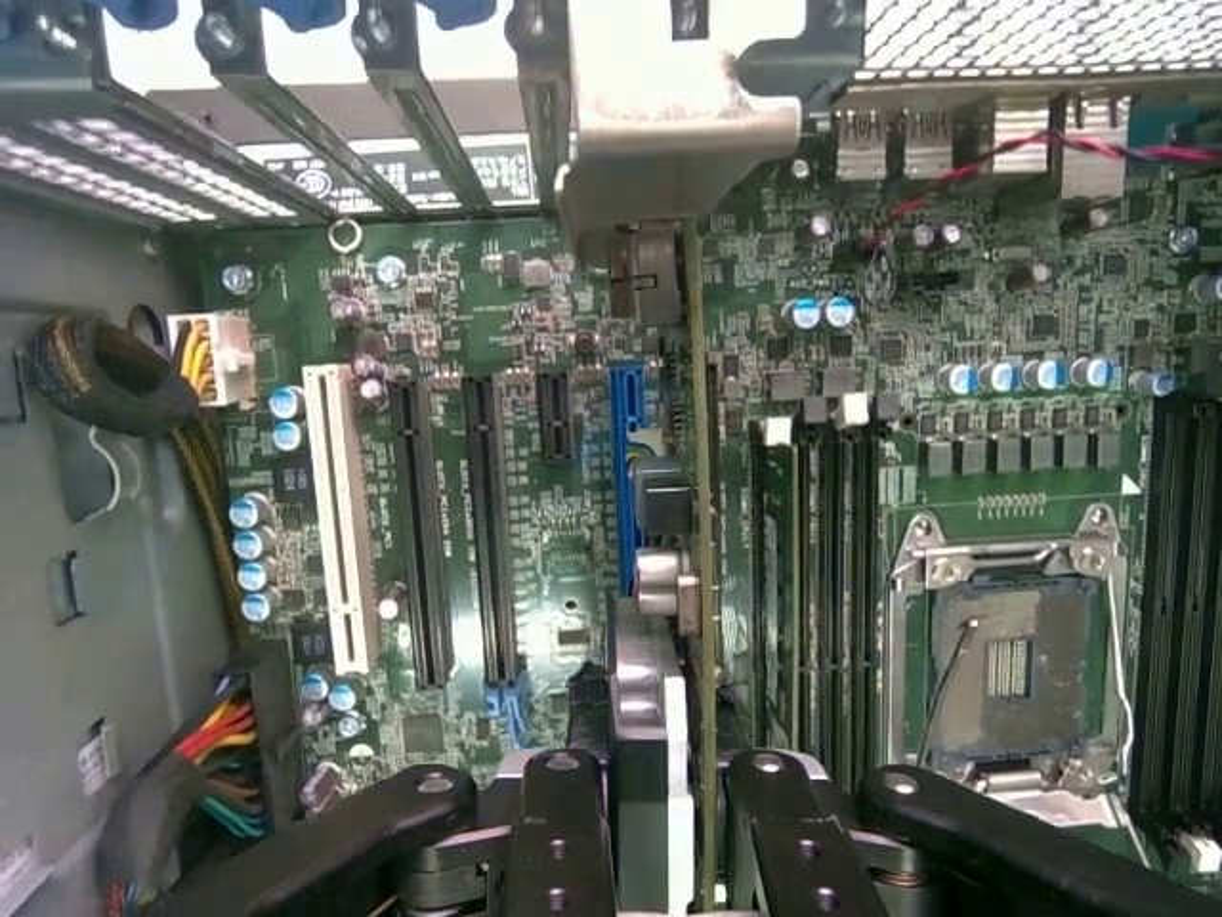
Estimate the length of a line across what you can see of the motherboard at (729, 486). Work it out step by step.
Real size ≈ 29.2 cm
Edges: (225, 441), (1208, 529)
Size in pixels = √((1208 − 225)² + (529 − 441)²) = 987 px
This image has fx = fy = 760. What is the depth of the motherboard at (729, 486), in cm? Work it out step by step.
Distance = focal length × real size ÷ size in pixels = 760 × 29.2 ÷ 987 = 22.5 cm
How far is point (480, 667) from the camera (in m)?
0.223
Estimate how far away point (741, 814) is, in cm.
9.3
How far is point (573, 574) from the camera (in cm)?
22.1
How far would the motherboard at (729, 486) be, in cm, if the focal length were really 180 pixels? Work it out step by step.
Distance = focal length × real size ÷ size in pixels = 180 × 29.2 ÷ 987 = 5.3 cm
